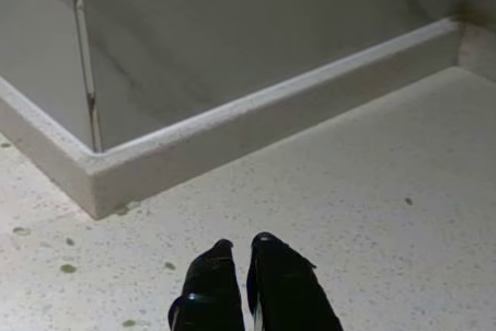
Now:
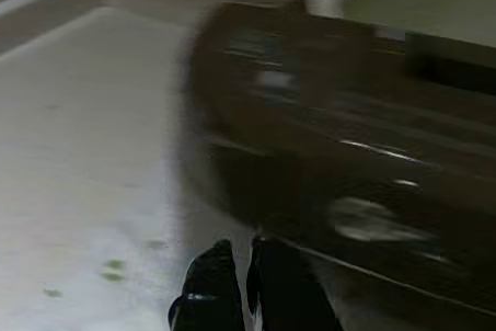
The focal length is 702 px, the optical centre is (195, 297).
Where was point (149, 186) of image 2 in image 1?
out of view
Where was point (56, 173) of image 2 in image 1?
[426, 308]
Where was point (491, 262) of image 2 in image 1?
out of view
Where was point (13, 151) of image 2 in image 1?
[366, 261]
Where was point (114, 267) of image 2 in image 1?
out of view
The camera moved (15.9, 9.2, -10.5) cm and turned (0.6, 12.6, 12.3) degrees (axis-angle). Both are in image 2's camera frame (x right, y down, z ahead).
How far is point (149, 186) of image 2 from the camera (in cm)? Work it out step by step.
Match in image 1: out of view, so can't triangulate
Estimated depth ≈ 55.2 cm
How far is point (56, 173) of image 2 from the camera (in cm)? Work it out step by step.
Match in image 1: (426, 308)
Lens distortion: small
With the camera's turn undone = (426, 308) rotated by (-0.6, -12.6, -12.3) degrees = (263, 284)
Parallax in x = 263 - 56 = 207 px
Pixels from centre = 263 - 195 = 68 px
Depth = (focal length × move right - pixels from centre × move ahead) / parallax = (702 × 15.9 - 68 × (-10.5)) / 207 = (11161.8 - (-714)) / 207 = 11875.8 / 207 = 57.4 cm
